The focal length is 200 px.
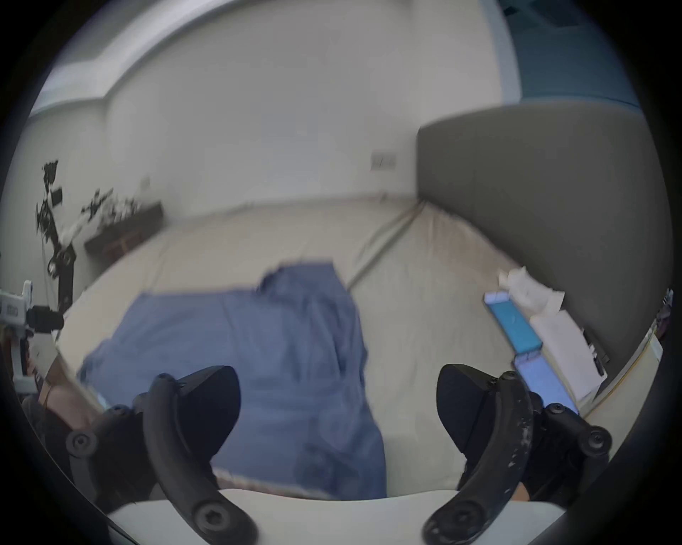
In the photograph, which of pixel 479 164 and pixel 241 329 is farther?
pixel 479 164

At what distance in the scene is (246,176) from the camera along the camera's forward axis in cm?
129.6

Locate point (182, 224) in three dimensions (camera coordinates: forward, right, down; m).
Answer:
(1.247, -1.253, -0.387)

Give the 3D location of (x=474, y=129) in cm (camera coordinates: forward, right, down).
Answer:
(54.2, 52.0, -56.1)

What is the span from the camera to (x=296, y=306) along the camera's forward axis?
1.235 ft

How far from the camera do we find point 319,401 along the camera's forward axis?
8.79 inches

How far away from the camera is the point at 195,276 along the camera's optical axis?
1.781ft

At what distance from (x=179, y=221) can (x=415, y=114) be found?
7.049 ft

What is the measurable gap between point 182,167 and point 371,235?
66.76 inches

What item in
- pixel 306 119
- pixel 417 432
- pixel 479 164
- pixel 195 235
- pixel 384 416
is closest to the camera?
pixel 417 432

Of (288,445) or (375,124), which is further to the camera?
(375,124)

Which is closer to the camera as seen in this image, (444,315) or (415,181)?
(444,315)

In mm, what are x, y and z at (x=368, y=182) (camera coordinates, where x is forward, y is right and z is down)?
(1349, 197, -653)

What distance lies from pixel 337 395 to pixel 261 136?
1.56 metres

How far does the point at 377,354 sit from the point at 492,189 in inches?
26.96

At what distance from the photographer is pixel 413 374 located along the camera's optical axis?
26.1 cm

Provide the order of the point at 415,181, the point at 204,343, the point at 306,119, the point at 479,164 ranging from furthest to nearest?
the point at 415,181 > the point at 306,119 > the point at 479,164 > the point at 204,343

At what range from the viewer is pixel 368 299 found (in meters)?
0.41

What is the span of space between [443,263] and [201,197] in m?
1.78

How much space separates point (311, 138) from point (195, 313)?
129.6cm

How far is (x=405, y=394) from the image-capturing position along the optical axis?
0.24 meters

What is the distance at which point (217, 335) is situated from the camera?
0.33 metres

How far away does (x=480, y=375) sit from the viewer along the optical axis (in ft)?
0.20
